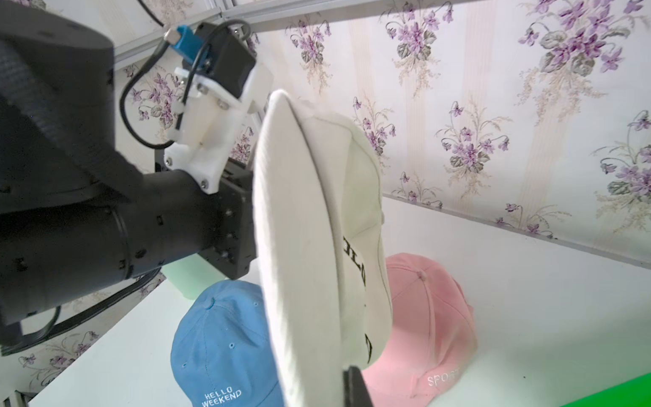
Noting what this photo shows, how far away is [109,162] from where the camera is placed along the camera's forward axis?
0.416ft

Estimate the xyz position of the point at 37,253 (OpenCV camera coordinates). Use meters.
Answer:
(-0.125, 0.020, 0.125)

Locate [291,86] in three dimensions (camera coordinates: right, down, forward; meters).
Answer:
(-0.084, -0.271, 0.729)

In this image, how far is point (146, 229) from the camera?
161 millimetres

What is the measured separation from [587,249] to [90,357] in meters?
0.922

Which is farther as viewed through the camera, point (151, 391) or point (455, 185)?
point (455, 185)

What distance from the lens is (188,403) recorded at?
1.417 ft

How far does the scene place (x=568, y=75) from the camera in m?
0.385

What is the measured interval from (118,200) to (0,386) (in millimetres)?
684

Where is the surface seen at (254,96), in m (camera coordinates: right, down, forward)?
(-0.048, -0.067, 0.197)

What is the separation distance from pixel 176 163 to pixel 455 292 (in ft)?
1.150

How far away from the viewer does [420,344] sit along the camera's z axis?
0.331 metres

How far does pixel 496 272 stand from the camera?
1.513 ft

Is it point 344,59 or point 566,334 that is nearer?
point 566,334

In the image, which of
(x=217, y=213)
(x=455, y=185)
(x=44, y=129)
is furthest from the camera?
(x=455, y=185)

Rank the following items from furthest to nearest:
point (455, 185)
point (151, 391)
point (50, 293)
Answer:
point (455, 185) > point (151, 391) > point (50, 293)

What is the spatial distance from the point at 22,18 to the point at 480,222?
64.4cm

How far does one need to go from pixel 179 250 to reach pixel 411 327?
274mm

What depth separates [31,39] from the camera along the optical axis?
9.4 centimetres

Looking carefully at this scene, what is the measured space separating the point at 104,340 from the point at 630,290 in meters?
0.909

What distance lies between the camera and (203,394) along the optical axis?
35.5 cm

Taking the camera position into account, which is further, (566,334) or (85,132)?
(566,334)

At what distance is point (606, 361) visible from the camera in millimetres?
338
